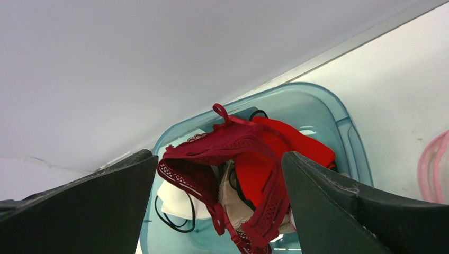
**Question:** How far must I push the gripper forward so the fingertips line up with the teal bin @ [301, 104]?
a) 147 mm b) 302 mm
**Answer:** a)

**Question:** Estimate the left/right move needed to align the gripper with the teal bin.
a) left by 113 mm b) right by 113 mm
**Answer:** b)

